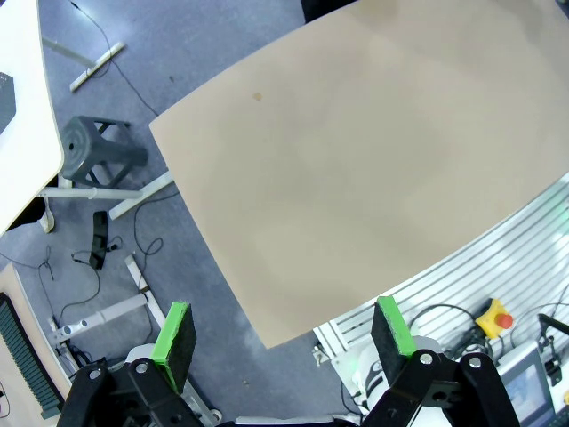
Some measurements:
Let me know the depth of pixel [329, 373].
A) 18.6 ft
B) 5.1 ft
C) 9.8 ft
D) 2.7 ft

B

Which is further into the scene, pixel [69, 253] or pixel [331, 75]?
A) pixel [69, 253]
B) pixel [331, 75]

A

depth from camera for pixel [36, 334]
A) 0.6 ft
B) 5.6 ft
C) 1.3 ft
D) 2.7 ft

D

Do you think pixel [452, 298] or pixel [81, 45] is closer to the camera?
A) pixel [81, 45]
B) pixel [452, 298]

B

How much distance separates the camera from pixel [86, 358]?
A) 8.6 ft
B) 6.0 ft
C) 3.0 ft
D) 4.2 ft

B

How distant is pixel [69, 253] from pixel [81, 45]?
A) 7.0 ft
B) 3.4 ft
C) 2.4 ft
D) 4.9 ft

D

